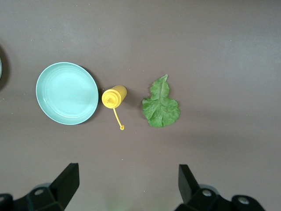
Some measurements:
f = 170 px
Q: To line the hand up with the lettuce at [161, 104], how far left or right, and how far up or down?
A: 0.078 meters right, then 0.021 meters up.
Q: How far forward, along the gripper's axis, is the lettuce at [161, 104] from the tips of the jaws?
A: 0.385 meters.
